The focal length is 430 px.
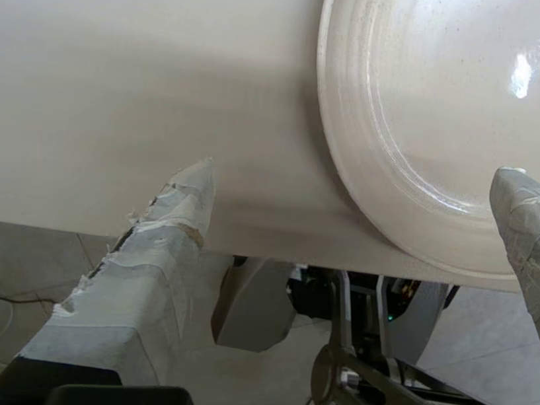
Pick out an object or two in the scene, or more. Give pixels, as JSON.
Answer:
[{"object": "cream-beige plate", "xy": [521, 93]}, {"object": "counter", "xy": [92, 93]}]

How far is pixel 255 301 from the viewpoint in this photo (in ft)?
3.468

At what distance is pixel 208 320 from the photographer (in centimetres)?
139.4

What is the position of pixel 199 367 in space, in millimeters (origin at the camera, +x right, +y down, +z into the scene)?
(-235, 567, 1498)

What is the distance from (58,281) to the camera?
4.303ft

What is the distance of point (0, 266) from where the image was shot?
4.206ft

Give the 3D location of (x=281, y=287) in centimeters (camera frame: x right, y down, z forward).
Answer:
(3.1, 20.6, 104.1)

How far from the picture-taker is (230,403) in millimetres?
1598

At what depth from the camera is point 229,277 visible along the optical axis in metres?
1.101

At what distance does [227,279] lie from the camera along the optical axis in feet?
3.633

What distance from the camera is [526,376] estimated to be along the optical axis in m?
1.528
